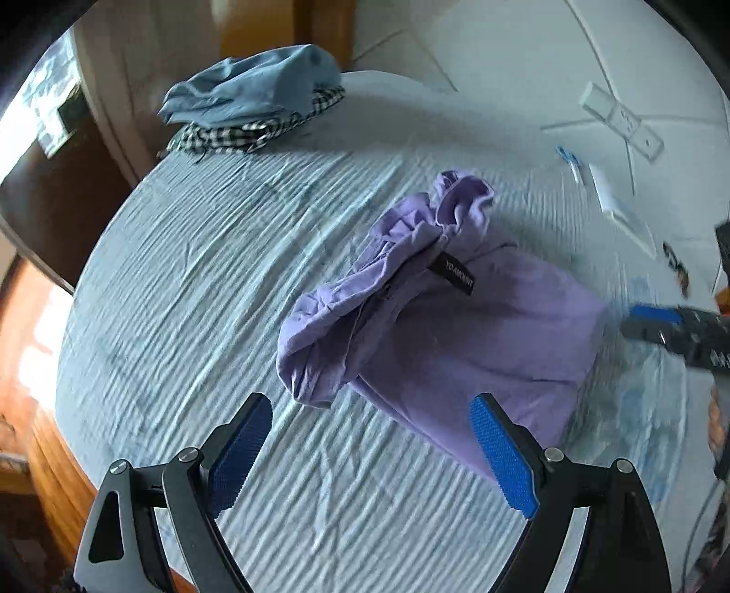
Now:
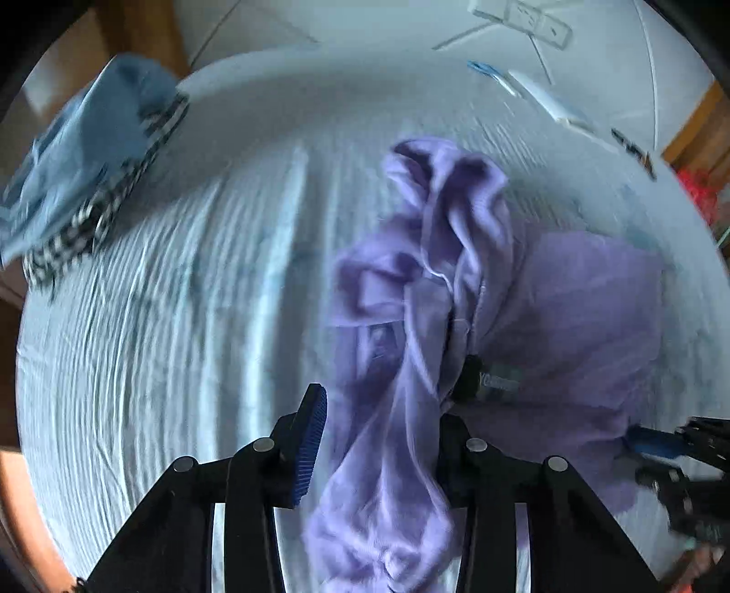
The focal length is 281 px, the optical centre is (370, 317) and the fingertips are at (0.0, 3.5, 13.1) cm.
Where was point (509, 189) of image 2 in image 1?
[517, 229]
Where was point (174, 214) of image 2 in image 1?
[311, 157]
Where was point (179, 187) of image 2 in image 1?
[319, 145]
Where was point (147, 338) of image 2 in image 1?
[264, 206]
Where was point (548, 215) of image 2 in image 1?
[541, 256]
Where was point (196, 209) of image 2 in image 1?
[325, 161]
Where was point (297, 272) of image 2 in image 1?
[364, 212]
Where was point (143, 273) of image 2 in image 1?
[278, 177]
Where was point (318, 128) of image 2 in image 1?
[418, 149]
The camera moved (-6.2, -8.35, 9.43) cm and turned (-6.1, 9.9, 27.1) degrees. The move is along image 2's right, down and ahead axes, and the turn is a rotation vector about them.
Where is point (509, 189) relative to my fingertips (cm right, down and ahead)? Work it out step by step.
In image 1: (517, 229)
Lens distortion: noticeable, but triangulation still works here
Without the rotation = (517, 229) rotated by (6.1, -9.9, -27.1) degrees = (406, 155)
Shift in x = 406 − 509 = -103 px
Pixels from centre = 406 − 370 = 36 px
Depth = (focal length × move right − pixels from centre × move ahead) ÷ shift = (281 × (-6.2) − 36 × 9.43) ÷ (-103) = (-1742.2 − 339.48) ÷ (-103) = -2081.68 ÷ (-103) = 20.2 cm
Right of the camera ≈ 12.0 cm
Down from the camera ≈ -11.0 cm
From the fingertips = (right, down, depth) − fingertips = (12.0, -11.0, 20.2) − (0.0, 3.5, 13.1) = (12.0, -14.5, 7.1) cm
If I closed now, would that point be between the fingertips? no
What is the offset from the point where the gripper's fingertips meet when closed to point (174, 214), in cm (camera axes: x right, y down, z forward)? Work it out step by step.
In image 1: (311, 157)
Lens distortion: too large to triangulate
Estimated depth ≈ 16.6 cm
Right of the camera ≈ -14.9 cm
Down from the camera ≈ -7.9 cm
From the fingertips = (right, down, depth) − fingertips = (-14.9, -7.9, 16.6) − (0.0, 3.5, 13.1) = (-14.9, -11.4, 3.5) cm
If I closed now, would that point be between the fingertips? no
